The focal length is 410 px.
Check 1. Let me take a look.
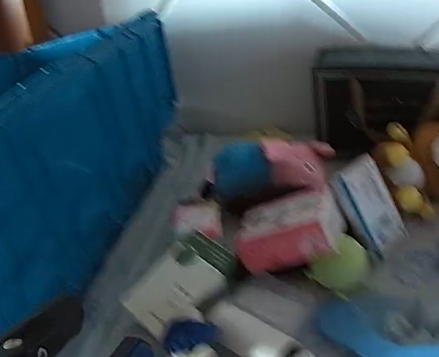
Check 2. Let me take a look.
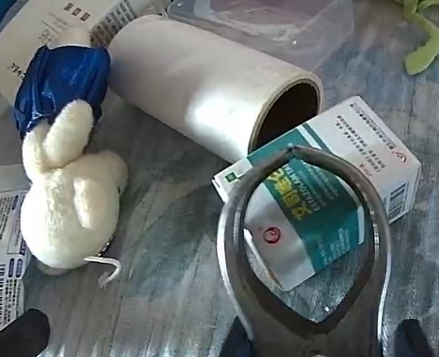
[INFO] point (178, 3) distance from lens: 212 mm
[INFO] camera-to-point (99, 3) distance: 217 mm
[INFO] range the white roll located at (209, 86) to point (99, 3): 114 mm
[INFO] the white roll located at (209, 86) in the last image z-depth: 153 mm
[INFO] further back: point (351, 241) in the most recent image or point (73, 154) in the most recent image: point (73, 154) in the most recent image
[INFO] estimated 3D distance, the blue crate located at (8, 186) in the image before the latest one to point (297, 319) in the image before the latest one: 346 mm
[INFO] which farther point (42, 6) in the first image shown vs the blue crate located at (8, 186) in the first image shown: point (42, 6) in the first image shown
